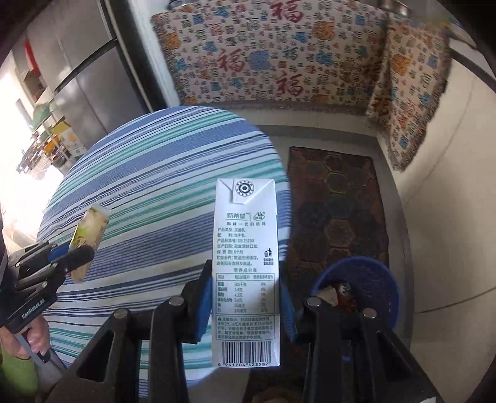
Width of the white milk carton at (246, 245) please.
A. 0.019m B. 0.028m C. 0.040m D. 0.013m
C
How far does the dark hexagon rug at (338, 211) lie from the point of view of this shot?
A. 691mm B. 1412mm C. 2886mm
A
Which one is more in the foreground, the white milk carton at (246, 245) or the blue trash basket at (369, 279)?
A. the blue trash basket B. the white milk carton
B
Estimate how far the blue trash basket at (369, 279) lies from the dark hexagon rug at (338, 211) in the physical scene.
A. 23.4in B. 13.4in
B
